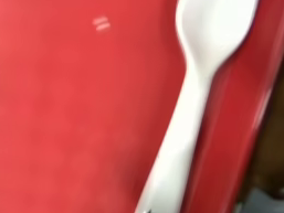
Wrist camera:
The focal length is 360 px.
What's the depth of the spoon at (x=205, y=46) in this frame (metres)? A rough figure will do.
Around 0.17 metres.

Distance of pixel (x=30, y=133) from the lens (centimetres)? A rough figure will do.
Around 18 centimetres.

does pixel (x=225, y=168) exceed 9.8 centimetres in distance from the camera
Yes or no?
Yes.

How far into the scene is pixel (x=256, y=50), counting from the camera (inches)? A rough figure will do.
Around 7 inches.

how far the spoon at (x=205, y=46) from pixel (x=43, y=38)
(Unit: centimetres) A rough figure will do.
Around 8 centimetres.

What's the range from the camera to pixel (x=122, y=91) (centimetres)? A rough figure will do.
Around 18 centimetres.

